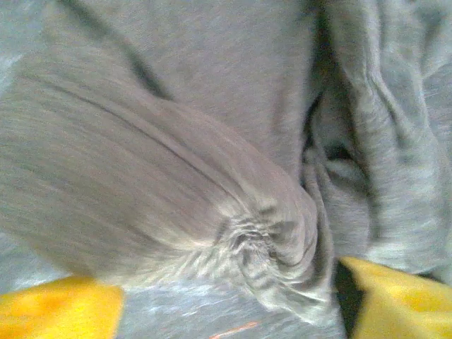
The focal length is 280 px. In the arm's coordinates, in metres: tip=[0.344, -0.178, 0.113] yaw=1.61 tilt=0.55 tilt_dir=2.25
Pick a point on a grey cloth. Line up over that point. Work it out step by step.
Grey cloth: at (176, 155)
Going straight down, the gripper lands at: (160, 206)
Gap right in the image ~ -0.002 m
Gap up in the image ~ 0.036 m
Image right, in the arm's axes = (cos(yaw), sin(yaw)) = (cos(1.61), sin(1.61)) = (-0.039, 0.999)
Image up, in the arm's axes = (-sin(yaw), cos(yaw)) = (-0.999, -0.039)
Move = gap right * image right + gap up * image up = -0.002 * (-0.039, 0.999) + 0.036 * (-0.999, -0.039) = (-0.036, -0.003) m
Goal = tip + move = (0.344, -0.178) + (-0.036, -0.003) = (0.308, -0.181) m
Length of the move = sqrt((-0.036)**2 + (-0.003)**2) = 0.036 m
Lined up before moving (within 0.02 m)? 0.036 >= 0.02, so no
